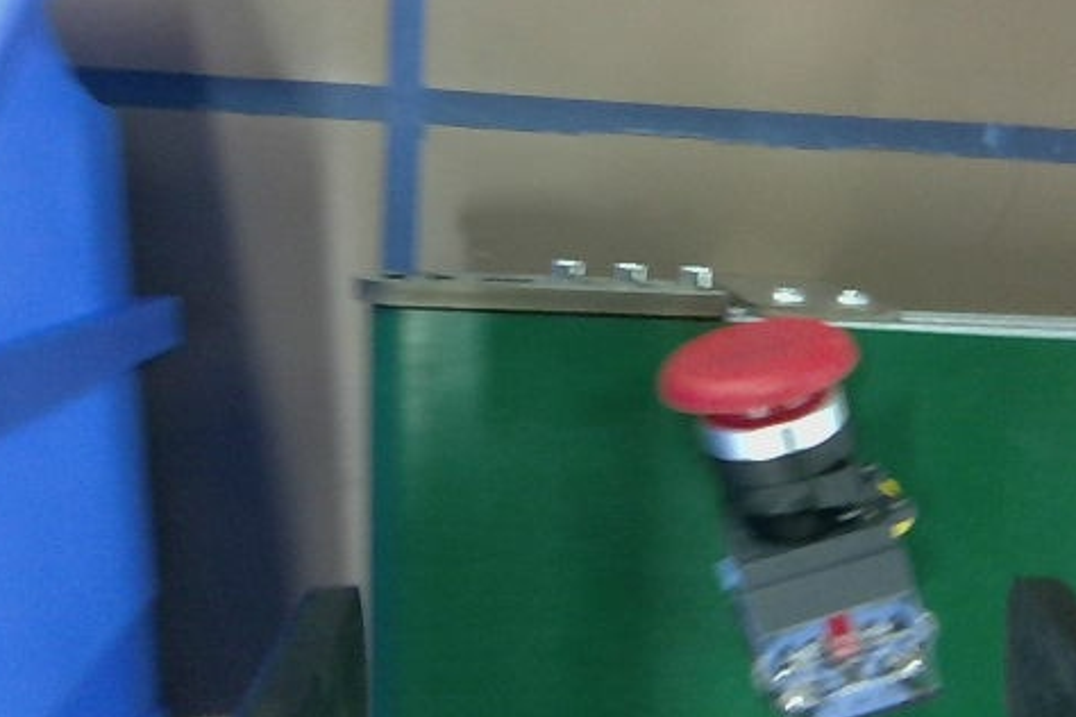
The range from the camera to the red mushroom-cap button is 229 mm.
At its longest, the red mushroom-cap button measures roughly 44 mm.
